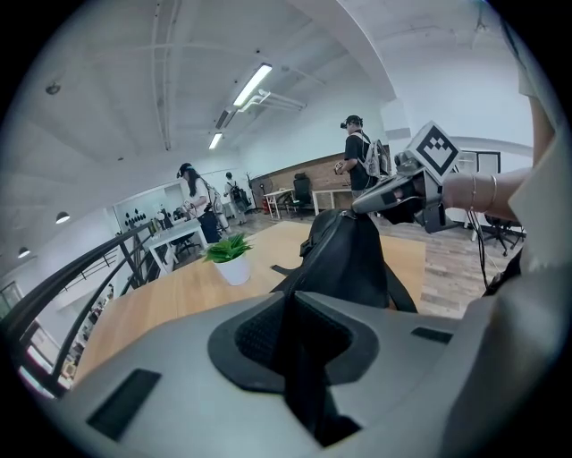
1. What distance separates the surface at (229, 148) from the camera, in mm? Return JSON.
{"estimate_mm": 4870}
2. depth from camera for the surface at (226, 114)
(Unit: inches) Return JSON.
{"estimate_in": 91.5}
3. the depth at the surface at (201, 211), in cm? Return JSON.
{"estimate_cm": 169.3}
